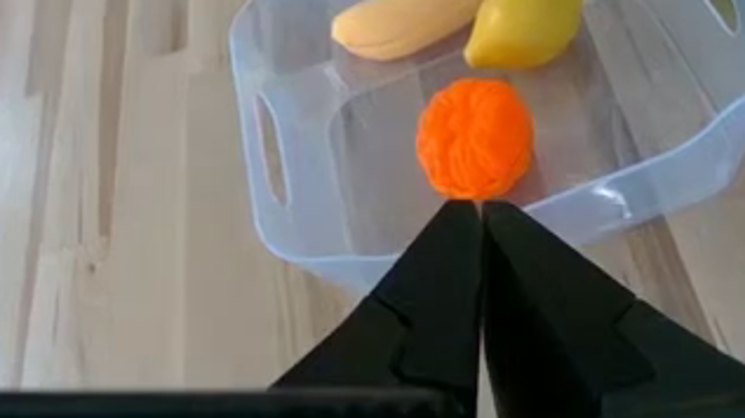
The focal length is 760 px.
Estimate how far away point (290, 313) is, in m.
0.335
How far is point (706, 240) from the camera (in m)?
0.300
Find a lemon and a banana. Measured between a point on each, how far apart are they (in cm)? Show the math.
Lemon: at (527, 19), depth ≈ 35.8 cm
Banana: at (412, 3), depth ≈ 37.9 cm
Difference in the image plane ≈ 5.5 cm
Depth difference = 37.9 - 35.8 = 2.1 cm
Distance = sqrt(difference in the image plane^2 + depth difference^2) = sqrt(5.5^2 + 2.1^2) = 5.9 cm
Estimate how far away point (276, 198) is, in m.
0.346
